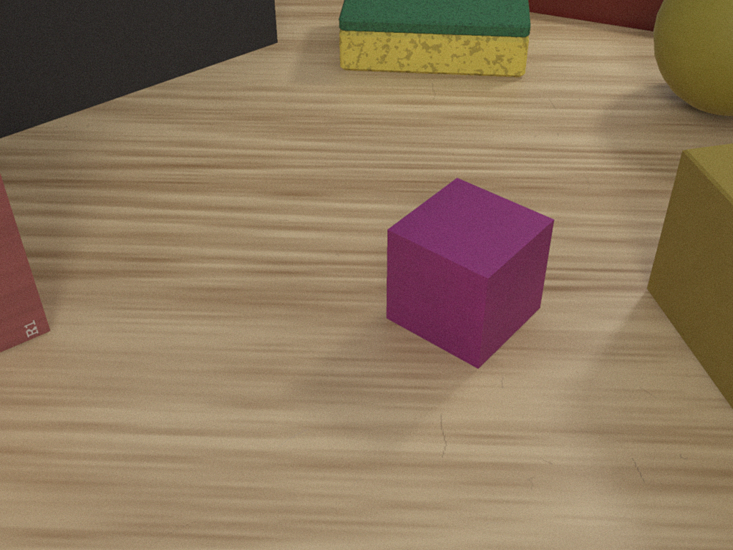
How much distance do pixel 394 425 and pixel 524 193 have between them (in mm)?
126

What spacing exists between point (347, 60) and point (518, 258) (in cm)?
19.0

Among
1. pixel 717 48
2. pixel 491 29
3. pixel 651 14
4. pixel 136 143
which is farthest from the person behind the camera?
pixel 651 14

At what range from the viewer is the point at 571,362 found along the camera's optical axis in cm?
27.0

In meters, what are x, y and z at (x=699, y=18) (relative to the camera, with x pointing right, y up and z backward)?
(0.130, 0.100, -0.347)

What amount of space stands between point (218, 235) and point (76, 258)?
5.0cm

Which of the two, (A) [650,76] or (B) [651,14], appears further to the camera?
(B) [651,14]

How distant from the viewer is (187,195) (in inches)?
13.39

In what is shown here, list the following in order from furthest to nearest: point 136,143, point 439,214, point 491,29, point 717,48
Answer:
point 491,29 → point 136,143 → point 717,48 → point 439,214

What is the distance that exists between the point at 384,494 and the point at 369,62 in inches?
9.34

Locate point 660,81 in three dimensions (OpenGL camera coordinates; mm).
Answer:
(135, 88, -408)

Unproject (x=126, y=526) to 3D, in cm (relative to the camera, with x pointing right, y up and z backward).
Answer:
(-6.1, -6.4, -22.7)

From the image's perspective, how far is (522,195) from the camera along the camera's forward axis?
33.9cm

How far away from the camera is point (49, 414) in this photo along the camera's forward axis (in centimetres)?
25.6

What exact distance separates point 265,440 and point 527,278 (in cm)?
9.2

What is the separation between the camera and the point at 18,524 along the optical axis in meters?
0.227

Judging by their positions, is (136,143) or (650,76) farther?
(650,76)

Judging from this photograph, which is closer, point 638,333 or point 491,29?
point 638,333

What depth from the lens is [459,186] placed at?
28.0 cm

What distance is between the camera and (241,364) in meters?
0.271

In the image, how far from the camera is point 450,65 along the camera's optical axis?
0.409 metres

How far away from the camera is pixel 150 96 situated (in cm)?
40.0

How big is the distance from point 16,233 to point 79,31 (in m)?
0.148
